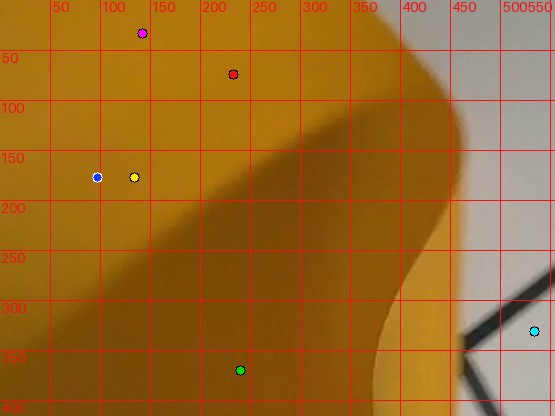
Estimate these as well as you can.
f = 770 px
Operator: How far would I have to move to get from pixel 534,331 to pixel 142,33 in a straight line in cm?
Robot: 9.6 cm.
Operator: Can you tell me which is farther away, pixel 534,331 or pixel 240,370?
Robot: Pixel 534,331.
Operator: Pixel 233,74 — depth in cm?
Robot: 14.3 cm.
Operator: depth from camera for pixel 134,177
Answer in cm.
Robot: 13.3 cm.
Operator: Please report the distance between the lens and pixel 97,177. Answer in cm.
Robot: 13.2 cm.
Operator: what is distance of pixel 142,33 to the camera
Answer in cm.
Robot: 13.9 cm.
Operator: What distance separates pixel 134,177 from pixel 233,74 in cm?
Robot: 2.7 cm.
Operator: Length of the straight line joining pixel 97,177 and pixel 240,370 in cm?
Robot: 4.0 cm.
